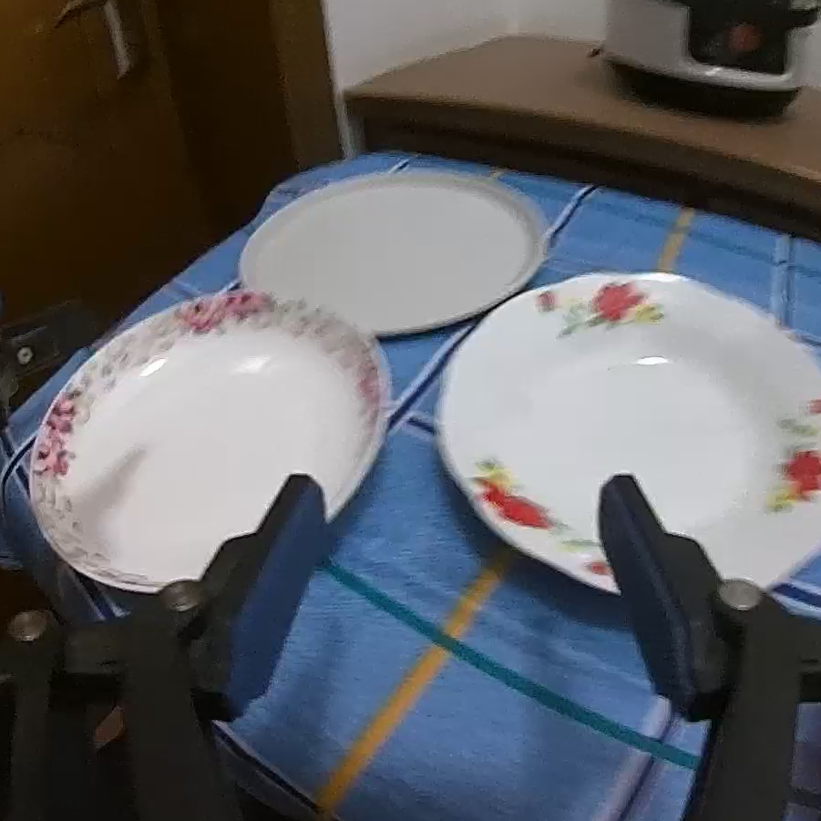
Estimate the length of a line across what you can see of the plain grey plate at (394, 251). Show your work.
Real size ≈ 20.2 cm
Opposite edges: (240, 278), (544, 230)
Size in the image = sqrt((544 - 240)^2 + (278 - 230)^2) = 308 px
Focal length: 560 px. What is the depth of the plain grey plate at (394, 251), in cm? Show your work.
Distance from the camera = focal length * real size / size in the image = 560 * 20.2 / 308 = 36.7 cm
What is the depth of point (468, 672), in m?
0.162
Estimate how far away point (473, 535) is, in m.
0.204
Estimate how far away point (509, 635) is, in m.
0.171
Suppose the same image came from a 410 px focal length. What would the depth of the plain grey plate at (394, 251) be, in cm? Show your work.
Distance from the camera = focal length * real size / size in the image = 410 * 20.2 / 308 = 26.9 cm
